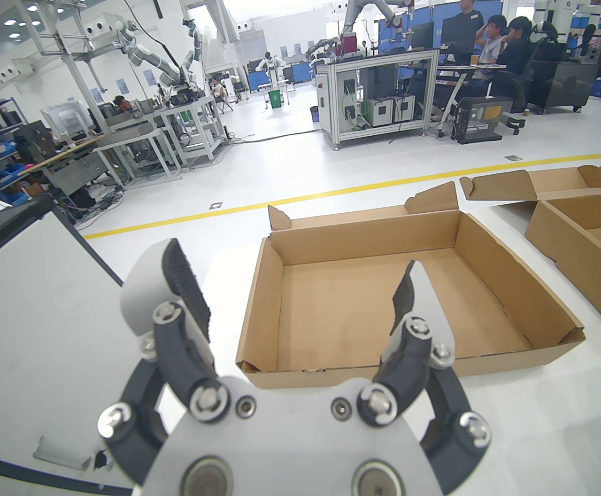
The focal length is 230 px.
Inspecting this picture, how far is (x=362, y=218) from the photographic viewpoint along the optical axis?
571 mm

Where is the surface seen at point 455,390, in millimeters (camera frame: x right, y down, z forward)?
(55, 47, 71)

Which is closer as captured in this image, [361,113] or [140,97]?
[361,113]

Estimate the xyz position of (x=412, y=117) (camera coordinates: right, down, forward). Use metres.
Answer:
(1.541, -1.715, 2.784)

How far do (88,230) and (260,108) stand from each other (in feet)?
14.846

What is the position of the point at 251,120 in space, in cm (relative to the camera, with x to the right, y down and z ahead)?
(-85.5, -272.5, 462.6)

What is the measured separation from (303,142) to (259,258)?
3392 mm

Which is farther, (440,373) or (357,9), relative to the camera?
(357,9)

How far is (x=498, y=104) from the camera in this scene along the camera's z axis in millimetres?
2213

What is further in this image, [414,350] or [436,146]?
[436,146]

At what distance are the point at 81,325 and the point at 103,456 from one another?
24.1cm

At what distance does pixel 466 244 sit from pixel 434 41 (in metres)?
3.687

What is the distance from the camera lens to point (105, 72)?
376.6 cm

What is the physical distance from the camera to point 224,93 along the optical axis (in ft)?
17.548

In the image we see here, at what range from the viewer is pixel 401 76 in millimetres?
3125

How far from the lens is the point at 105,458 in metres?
0.358

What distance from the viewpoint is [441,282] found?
12.55 inches

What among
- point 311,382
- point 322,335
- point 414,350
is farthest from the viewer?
point 322,335

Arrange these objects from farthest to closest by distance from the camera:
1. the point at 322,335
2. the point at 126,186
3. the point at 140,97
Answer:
the point at 140,97, the point at 126,186, the point at 322,335

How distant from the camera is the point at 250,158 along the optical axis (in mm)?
3192

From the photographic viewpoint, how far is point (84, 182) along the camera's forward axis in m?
2.952

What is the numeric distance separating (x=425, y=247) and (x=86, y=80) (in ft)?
18.863

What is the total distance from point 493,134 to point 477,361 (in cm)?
333.6
